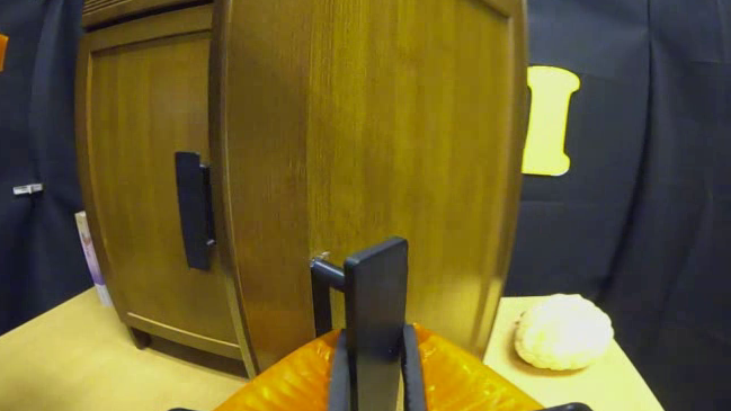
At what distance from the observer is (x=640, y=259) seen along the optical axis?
2.735 ft

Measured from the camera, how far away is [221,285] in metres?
0.411

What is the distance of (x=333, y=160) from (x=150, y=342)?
0.637 m

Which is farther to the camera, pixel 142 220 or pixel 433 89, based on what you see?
pixel 142 220

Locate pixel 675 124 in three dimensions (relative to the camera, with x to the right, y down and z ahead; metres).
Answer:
(0.841, -0.217, 0.688)

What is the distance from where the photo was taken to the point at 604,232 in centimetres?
91.5

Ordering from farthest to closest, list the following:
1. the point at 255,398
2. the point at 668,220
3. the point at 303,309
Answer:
the point at 668,220 > the point at 303,309 > the point at 255,398

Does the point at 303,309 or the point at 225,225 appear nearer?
the point at 225,225

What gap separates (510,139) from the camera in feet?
1.024

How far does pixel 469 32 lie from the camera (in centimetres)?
22.0

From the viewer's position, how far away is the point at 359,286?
121 millimetres

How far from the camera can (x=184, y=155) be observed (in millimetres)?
327

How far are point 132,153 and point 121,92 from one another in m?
0.085

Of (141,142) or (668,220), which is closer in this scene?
(141,142)

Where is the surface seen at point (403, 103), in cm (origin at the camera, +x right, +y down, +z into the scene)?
(2.1, -6.2, 18.5)

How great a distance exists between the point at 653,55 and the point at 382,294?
3.732ft

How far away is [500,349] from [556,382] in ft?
0.454

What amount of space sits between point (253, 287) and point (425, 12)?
0.611ft

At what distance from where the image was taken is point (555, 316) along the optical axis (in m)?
0.531

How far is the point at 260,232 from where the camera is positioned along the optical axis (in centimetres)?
12.6

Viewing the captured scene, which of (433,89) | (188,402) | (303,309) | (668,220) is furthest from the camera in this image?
(668,220)

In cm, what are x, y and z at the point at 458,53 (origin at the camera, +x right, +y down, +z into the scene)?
(6.3, -11.4, 21.6)

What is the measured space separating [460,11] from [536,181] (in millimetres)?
779
